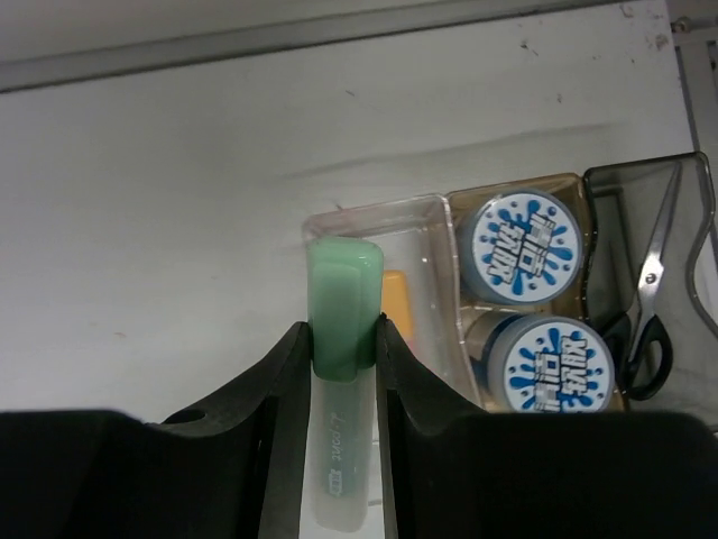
range the spot at pixel (404, 126) to the desk organiser at pixel (325, 225) - 9.0 cm
range the spot at pixel (199, 257) to the orange-ended pen at pixel (396, 301) - 13.7 cm
range the spot at pixel (237, 111) to the green cap at pixel (342, 303) - 22.7 cm
range the spot at pixel (101, 280) to the spot at pixel (127, 408) - 8.7 cm
range the spot at pixel (459, 247) to the spot at pixel (687, 144) - 22.5 cm
